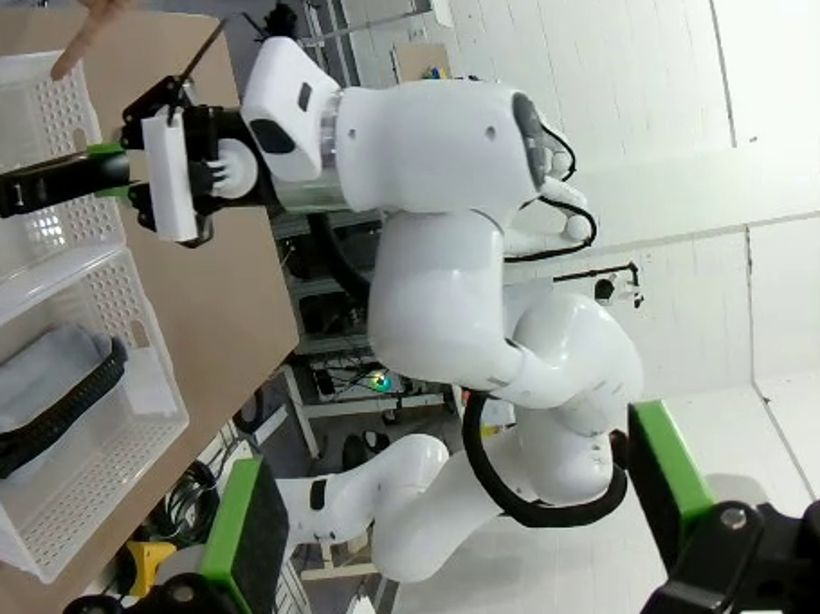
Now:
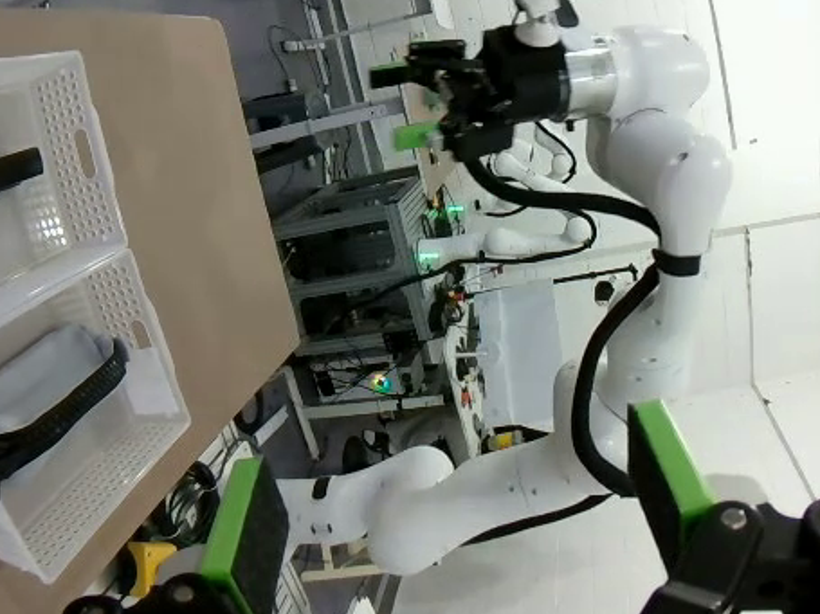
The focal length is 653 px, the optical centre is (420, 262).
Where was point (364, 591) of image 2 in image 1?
[364, 590]
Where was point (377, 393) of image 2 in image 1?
[376, 391]
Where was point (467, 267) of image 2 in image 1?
hidden
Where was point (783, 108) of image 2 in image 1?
[782, 107]
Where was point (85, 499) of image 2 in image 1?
[84, 499]
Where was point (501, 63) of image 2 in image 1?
moved
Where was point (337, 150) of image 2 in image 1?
hidden
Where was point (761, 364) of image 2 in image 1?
[761, 363]
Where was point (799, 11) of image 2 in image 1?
[799, 10]
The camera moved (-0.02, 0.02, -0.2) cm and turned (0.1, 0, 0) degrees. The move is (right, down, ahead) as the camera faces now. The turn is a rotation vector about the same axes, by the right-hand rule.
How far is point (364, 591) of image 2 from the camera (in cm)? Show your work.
Same point in image 1: (364, 590)
Lens distortion: too large to triangulate
Depth ≈ 283.1 cm
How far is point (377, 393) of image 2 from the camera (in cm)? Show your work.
Same point in image 1: (376, 391)
Lens distortion: small
Without the rotation = (376, 391) rotated by (-0.1, 0, 0) degrees = (376, 392)
Disparity in x = 376 − 377 = -1 px, too small to triangulate
Depth ≈ 264.4 cm
